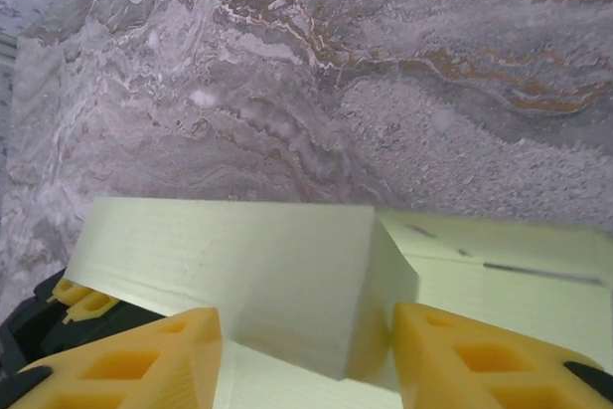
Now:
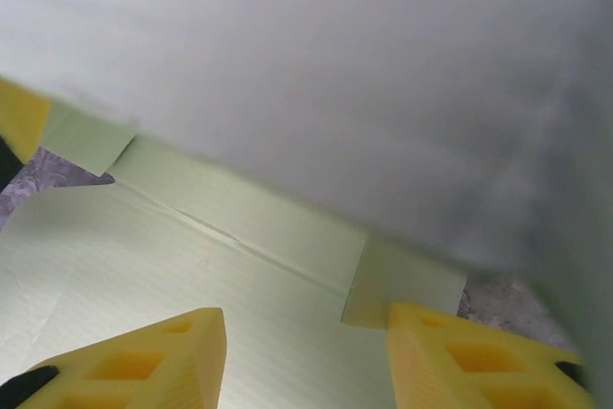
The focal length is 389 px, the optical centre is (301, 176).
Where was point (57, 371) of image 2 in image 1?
on the gripper
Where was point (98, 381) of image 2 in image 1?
on the gripper
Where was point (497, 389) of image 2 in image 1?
on the gripper
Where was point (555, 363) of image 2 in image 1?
on the gripper
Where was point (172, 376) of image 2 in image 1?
on the gripper
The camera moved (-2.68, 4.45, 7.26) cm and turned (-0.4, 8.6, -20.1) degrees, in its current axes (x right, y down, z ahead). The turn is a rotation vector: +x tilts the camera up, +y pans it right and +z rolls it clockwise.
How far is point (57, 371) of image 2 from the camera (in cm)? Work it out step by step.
Same point in image 1: it moves with the camera, so can't triangulate
Depth ≈ 6.4 cm
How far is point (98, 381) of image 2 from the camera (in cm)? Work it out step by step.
Same point in image 1: it moves with the camera, so can't triangulate
Depth ≈ 6.1 cm
